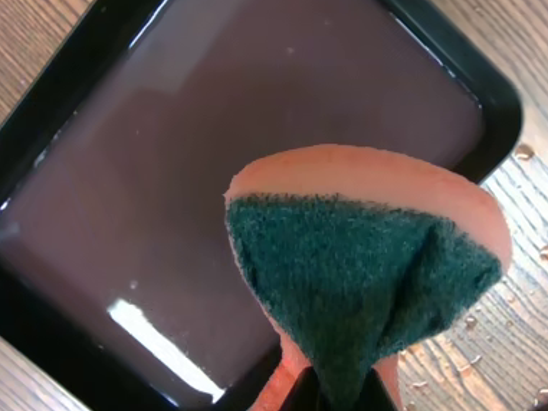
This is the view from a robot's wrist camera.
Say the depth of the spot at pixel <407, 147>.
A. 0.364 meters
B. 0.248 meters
B.
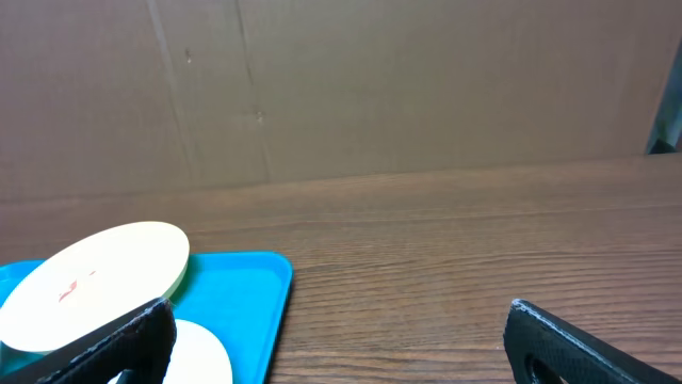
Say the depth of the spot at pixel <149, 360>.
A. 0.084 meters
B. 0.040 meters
A.
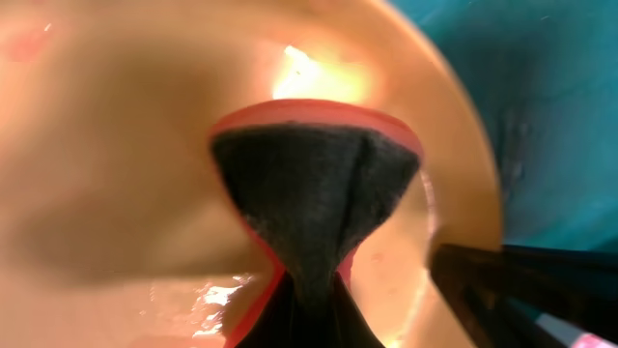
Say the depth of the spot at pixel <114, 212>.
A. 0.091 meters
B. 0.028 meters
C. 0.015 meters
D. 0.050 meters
A.
